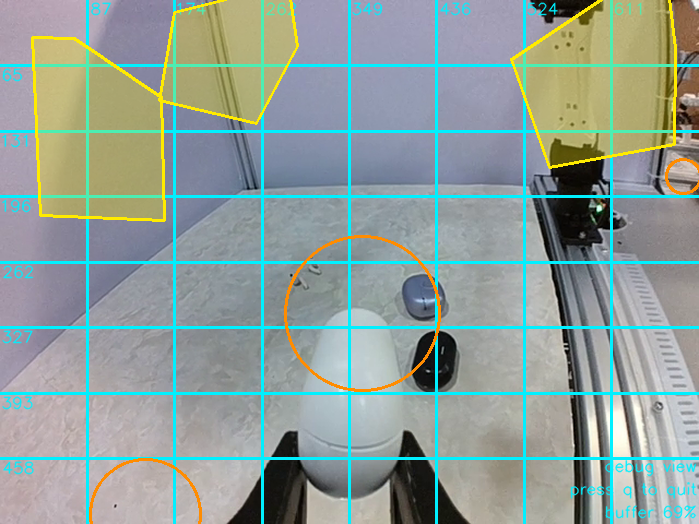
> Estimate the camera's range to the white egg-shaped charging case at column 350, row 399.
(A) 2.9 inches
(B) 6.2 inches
A
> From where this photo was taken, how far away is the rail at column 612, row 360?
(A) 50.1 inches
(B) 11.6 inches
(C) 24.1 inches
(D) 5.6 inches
B
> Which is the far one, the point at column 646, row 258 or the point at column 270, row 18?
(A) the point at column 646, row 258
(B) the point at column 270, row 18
B
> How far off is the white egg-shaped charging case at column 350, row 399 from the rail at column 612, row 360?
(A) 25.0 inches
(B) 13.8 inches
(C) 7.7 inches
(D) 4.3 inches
B
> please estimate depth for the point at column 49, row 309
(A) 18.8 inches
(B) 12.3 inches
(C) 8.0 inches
A
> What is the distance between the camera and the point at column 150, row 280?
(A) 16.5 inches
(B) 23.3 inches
B
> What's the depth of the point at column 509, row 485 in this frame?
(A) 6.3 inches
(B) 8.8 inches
B
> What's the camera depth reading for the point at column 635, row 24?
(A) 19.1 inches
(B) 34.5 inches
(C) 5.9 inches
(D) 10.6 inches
A
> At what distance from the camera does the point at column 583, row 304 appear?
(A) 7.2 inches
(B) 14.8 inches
B
